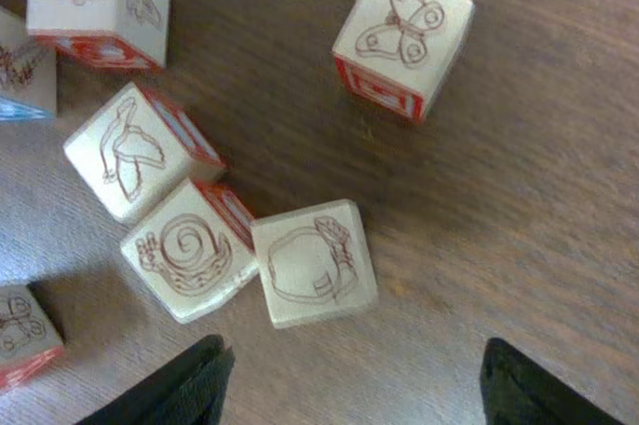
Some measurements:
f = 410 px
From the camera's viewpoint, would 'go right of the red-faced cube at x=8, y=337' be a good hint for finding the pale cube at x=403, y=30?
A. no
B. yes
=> B. yes
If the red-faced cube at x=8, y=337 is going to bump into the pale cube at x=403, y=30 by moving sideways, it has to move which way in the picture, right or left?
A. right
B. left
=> A. right
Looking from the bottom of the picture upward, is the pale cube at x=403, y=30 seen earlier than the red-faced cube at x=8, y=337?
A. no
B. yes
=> A. no
